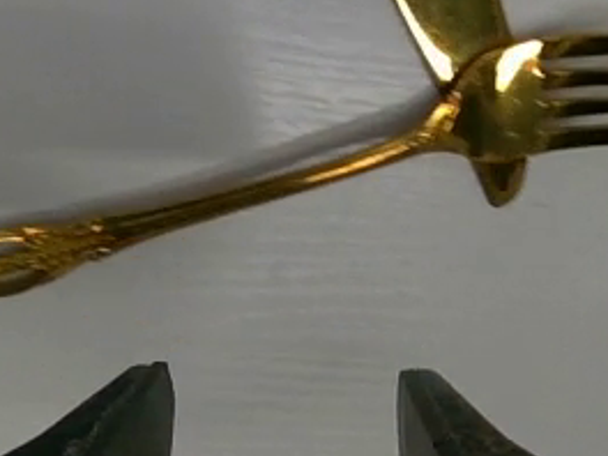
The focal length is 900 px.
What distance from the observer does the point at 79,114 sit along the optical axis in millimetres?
170

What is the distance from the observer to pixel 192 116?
0.176m

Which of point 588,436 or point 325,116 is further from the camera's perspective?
point 588,436

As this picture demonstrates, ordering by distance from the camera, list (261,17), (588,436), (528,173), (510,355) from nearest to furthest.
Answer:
(261,17)
(528,173)
(510,355)
(588,436)

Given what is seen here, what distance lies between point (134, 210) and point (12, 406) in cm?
5.4

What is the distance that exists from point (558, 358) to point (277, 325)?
0.081 meters

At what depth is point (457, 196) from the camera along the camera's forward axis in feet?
0.667

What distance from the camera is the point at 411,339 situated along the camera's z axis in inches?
8.66

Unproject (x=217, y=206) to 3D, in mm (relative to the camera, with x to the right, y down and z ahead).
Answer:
(-18, -4, 185)

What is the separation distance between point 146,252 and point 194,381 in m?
0.037

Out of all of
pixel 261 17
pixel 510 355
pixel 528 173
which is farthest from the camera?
pixel 510 355

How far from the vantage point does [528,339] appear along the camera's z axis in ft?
0.759

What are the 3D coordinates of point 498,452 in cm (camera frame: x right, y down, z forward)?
(2.2, 2.5, 10.0)

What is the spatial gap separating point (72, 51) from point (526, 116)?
95 mm

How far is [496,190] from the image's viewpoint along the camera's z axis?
20.5 centimetres

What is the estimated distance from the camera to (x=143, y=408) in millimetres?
130

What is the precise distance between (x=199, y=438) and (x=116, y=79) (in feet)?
0.302

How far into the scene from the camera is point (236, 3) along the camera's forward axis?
0.168 metres

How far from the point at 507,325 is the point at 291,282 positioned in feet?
0.201

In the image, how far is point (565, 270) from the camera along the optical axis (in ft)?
0.733

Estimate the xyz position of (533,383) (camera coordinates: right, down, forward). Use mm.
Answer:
(62, 42, 240)

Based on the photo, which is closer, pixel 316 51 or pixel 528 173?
pixel 316 51

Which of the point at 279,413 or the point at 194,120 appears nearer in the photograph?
the point at 194,120
